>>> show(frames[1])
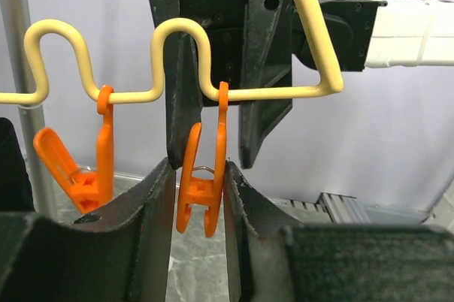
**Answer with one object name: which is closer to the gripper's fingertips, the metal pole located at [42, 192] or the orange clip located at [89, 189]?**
The orange clip

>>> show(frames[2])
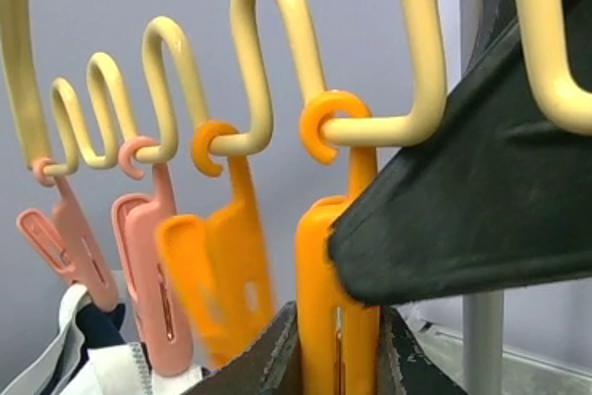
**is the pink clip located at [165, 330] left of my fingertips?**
Yep

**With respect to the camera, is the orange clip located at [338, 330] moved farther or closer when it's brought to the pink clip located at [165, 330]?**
Farther

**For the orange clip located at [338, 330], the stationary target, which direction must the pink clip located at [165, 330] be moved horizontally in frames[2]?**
Right

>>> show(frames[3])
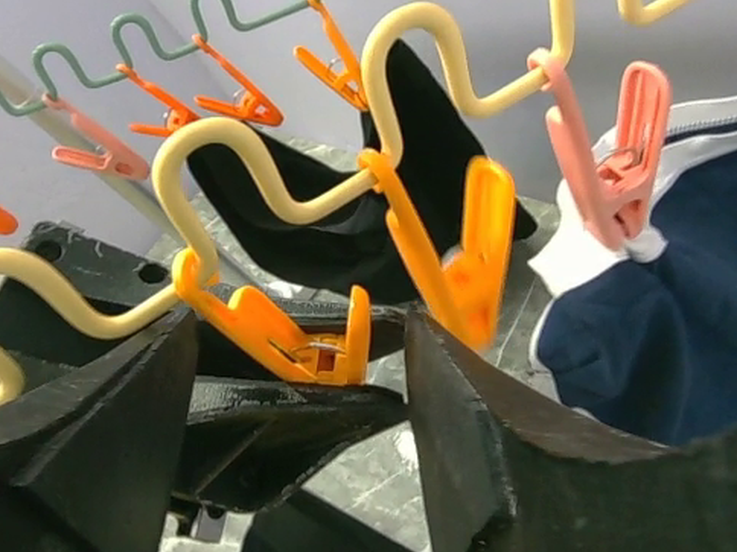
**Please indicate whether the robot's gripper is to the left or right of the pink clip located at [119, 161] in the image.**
Right

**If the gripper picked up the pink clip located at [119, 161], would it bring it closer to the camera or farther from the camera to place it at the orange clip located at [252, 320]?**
Closer

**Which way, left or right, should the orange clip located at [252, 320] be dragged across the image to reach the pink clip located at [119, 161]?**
Left

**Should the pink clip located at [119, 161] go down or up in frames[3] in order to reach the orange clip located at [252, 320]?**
Down

